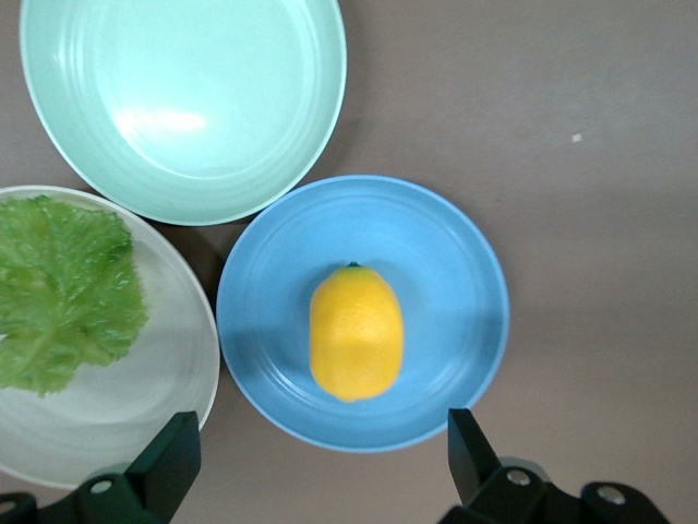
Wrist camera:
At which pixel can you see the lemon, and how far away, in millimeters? [356, 332], 255 mm
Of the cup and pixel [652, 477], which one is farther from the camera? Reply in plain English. The camera can't see the cup from here.
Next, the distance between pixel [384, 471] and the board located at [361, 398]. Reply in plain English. The camera can't see the board from here.
